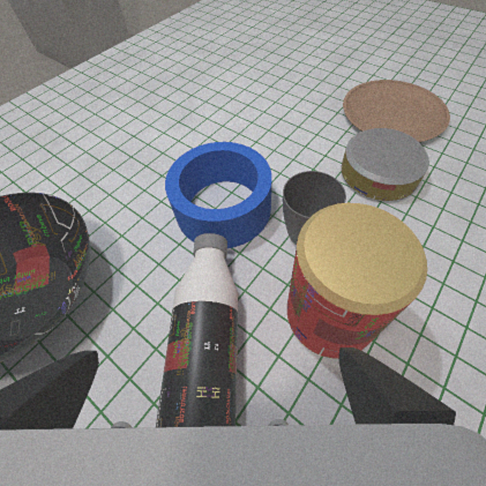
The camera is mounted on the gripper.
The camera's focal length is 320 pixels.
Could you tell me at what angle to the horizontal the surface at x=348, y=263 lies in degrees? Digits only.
0
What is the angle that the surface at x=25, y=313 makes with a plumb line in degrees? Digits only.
90
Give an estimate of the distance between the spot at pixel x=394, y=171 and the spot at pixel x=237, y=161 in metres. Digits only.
0.16
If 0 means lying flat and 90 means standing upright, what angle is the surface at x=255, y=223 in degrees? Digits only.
90
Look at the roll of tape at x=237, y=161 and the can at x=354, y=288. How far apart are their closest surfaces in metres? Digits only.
0.06
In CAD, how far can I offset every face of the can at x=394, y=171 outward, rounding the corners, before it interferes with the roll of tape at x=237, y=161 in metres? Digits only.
0.09
